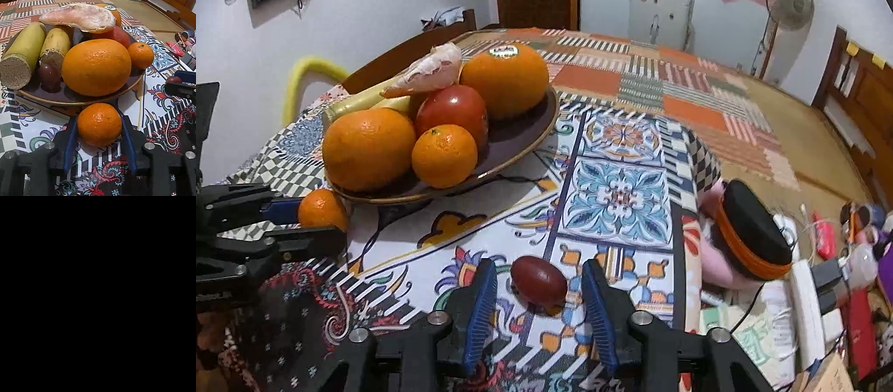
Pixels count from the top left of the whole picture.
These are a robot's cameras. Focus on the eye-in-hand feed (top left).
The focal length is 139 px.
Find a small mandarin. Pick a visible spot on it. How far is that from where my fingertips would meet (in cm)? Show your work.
Where the fingertips would meet: at (100, 120), depth ≈ 13.1 cm
Small mandarin: at (99, 124), depth ≈ 9.8 cm
Forward = object depth − fingertip depth = 9.8 − 13.1 = -3.3 cm
Right of the fingertips ≈ 0.0 cm
Down from the fingertips ≈ -0.6 cm
Total distance = √(forward² + right² + down²) = √((-3.3)² + 0.0² + (-0.6)²) = 3.4 cm
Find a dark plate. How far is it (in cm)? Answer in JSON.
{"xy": [78, 100], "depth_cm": 12.1}
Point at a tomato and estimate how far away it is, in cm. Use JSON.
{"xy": [118, 35], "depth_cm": 15.3}
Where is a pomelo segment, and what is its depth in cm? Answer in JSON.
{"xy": [80, 17], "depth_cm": 14.3}
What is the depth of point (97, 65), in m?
0.102
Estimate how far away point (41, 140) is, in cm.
11.2
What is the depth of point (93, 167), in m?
0.104
